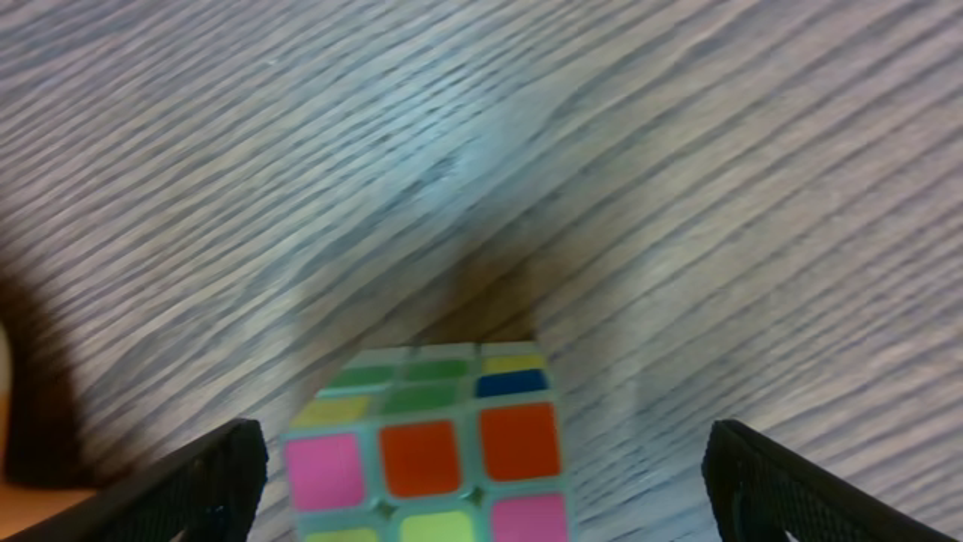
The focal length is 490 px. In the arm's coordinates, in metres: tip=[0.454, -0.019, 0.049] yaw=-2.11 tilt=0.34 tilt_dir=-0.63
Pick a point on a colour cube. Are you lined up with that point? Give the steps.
Colour cube: pixel (423, 443)
Spot straight below the gripper: (476, 448)
Error right in the image ≈ -0.010 m
Error up in the image ≈ 0.001 m
Image right, in the arm's axes = (cos(yaw), sin(yaw)) = (cos(-2.11), sin(-2.11)) = (-0.513, -0.858)
Image up, in the arm's axes = (-sin(yaw), cos(yaw)) = (0.858, -0.513)
Move = error right × image right + error up × image up = -0.010 × (-0.513, -0.858) + 0.001 × (0.858, -0.513) = (0.006, 0.008) m
Target = tip + move = (0.454, -0.019) + (0.006, 0.008) = (0.460, -0.011) m
Length of the move = √(0.006² + 0.008²) = 0.010 m
Lined up (within 0.02 m)? 0.010 < 0.02, so yes
